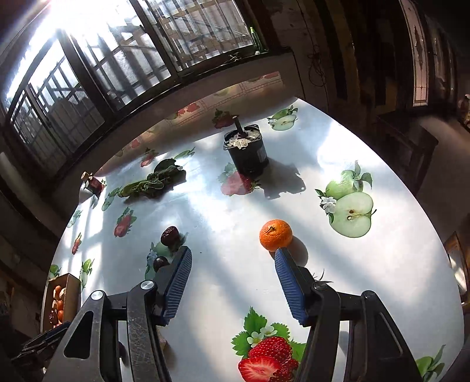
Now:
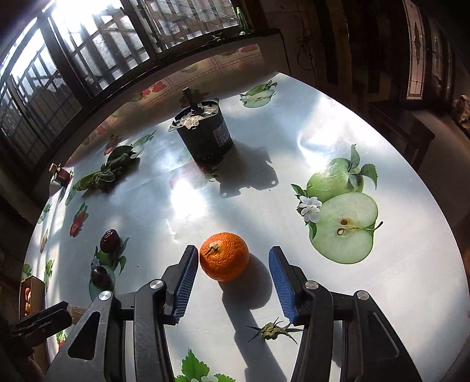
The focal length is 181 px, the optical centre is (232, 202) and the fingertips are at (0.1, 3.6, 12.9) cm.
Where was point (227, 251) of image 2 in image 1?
[280, 229]
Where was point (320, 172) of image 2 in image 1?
[334, 180]
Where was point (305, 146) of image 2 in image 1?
[323, 162]
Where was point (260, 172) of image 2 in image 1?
[292, 181]
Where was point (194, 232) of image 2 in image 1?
[249, 224]
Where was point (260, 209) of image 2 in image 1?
[294, 206]
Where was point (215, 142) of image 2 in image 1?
[257, 159]
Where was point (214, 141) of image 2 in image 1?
[257, 159]
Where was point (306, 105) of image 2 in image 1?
[322, 130]
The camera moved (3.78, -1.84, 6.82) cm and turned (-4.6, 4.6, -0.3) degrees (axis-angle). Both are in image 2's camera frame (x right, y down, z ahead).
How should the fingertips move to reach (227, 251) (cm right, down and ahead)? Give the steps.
Match in image 1: (280, 229)
Lens distortion: too large to triangulate
Estimated depth ≈ 11.5 cm
Right of the camera = (x - centre x) × depth / focal length = (227 - 232) × 11.5 / 181 = -0.3 cm
Down from the camera = (y - centre y) × depth / focal length = (251 - 202) × 11.5 / 181 = 3.1 cm
Offset = (right, down, depth) - fingertips = (-0.3, 3.1, 11.5) - (0.1, 3.6, 12.9) = (-0.4, -0.5, -1.4) cm
Is that point where the fingertips would close? yes
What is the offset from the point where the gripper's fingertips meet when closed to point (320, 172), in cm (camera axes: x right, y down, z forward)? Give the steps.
Match in image 1: (334, 180)
Lens distortion: too large to triangulate
Estimated depth ≈ 15.1 cm
Right of the camera ≈ 8.1 cm
Down from the camera ≈ -2.8 cm
Offset = (right, down, depth) - fingertips = (8.1, -2.8, 15.1) - (0.1, 3.6, 12.9) = (8.0, -6.4, 2.2) cm
Is that point where the fingertips would close? no
